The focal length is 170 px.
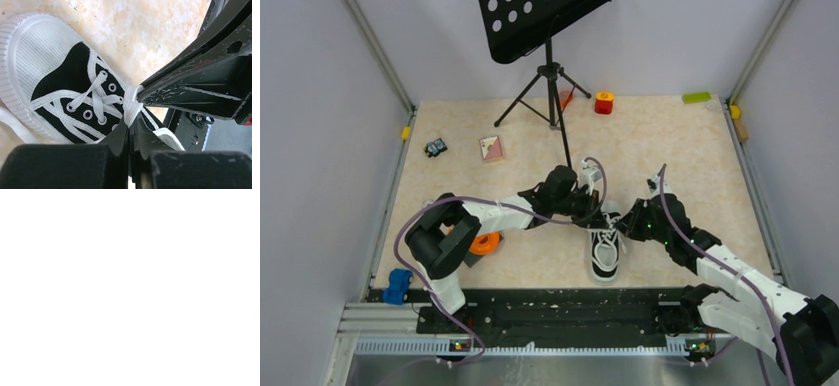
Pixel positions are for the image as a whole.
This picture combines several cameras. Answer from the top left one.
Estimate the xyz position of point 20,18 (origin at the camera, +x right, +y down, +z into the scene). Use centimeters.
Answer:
(-8.3, -6.0, 13.7)

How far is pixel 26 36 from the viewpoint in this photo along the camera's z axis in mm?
133

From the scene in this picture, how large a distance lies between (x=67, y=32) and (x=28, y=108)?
0.074m

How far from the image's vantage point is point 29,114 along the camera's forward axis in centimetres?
14.3

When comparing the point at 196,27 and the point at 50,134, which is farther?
the point at 196,27

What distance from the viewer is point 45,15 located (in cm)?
14.6

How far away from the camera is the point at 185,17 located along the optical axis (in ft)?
1.178

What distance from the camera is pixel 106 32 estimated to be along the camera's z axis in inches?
9.10

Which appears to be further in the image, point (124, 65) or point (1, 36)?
point (124, 65)

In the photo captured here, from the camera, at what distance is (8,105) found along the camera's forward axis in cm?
14.4

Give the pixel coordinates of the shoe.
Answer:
(61,75)

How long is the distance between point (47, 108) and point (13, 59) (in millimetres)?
45

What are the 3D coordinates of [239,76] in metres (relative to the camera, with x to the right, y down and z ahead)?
(0.086, -0.014, 0.125)

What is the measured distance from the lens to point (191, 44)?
131mm

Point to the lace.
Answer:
[132, 104]

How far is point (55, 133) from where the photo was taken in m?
0.153

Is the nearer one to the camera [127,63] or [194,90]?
[194,90]

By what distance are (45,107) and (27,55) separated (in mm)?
43

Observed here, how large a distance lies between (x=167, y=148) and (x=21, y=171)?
61 mm
